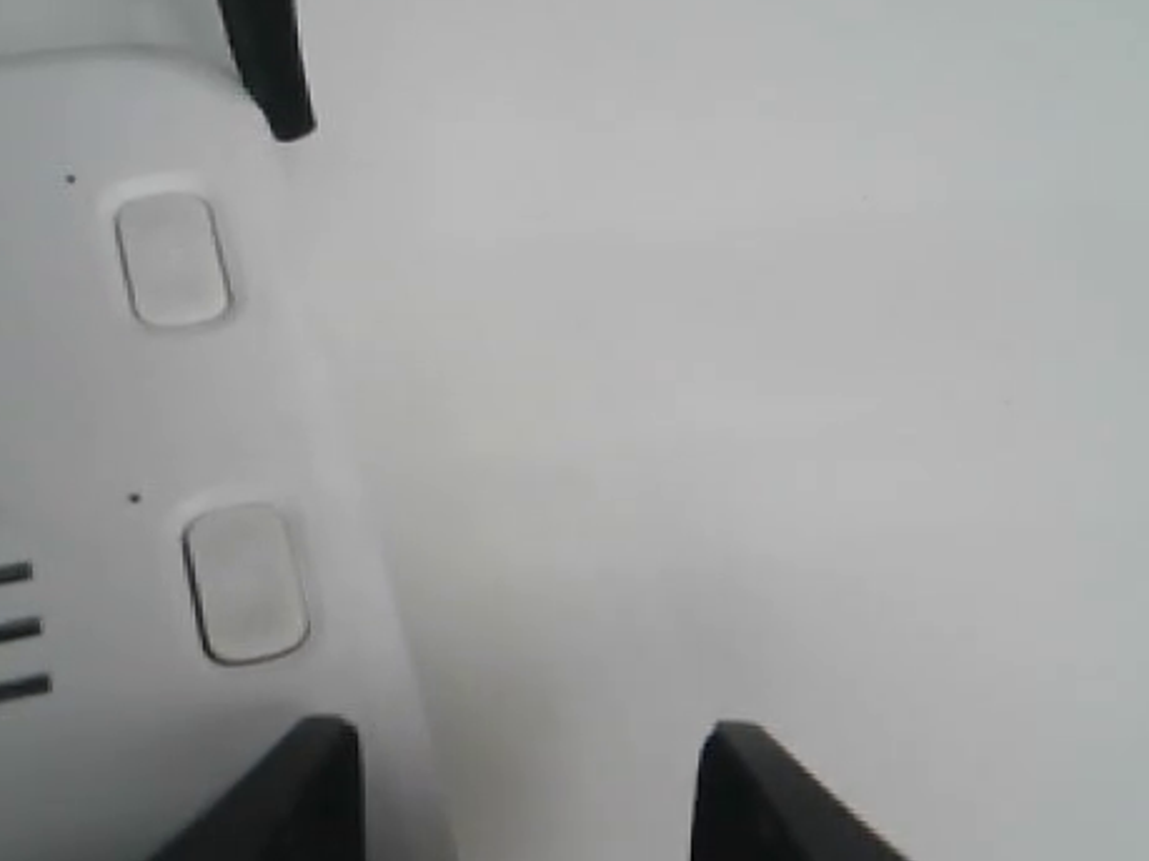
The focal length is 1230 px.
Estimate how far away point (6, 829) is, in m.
0.127
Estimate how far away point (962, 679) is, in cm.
17.9
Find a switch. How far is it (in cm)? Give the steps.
Pixel: (241, 549)
Edges: (231, 510), (261, 660)
Span in the image = √((261 − 231)² + (660 − 510)²) = 153 px
True span ≈ 1.8 cm
Depth = focal length × true span / span in the image = 1230 × 1.8 / 153 = 14.5 cm
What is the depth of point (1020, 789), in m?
0.174
